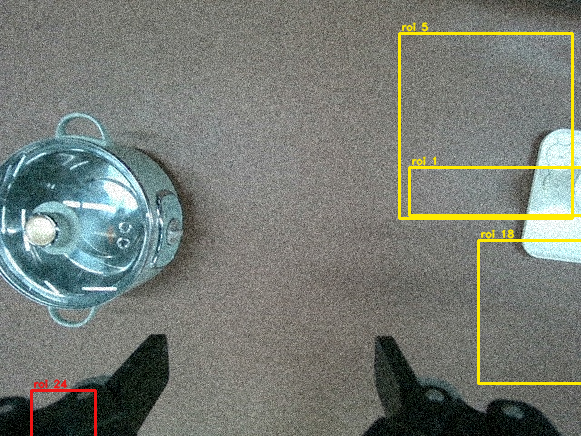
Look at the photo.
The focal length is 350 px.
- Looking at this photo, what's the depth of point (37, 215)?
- 43.2 centimetres
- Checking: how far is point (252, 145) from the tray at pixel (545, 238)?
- 53.2 centimetres
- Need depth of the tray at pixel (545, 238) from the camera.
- 60.6 centimetres
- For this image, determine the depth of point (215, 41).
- 58.9 centimetres
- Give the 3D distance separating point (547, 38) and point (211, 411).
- 88.3 centimetres
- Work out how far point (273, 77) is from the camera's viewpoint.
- 59.4 centimetres
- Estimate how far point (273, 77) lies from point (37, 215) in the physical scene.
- 40.3 centimetres
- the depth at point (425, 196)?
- 61.1 centimetres
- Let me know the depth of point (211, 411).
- 66.2 centimetres
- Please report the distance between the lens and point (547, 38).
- 58.0 centimetres
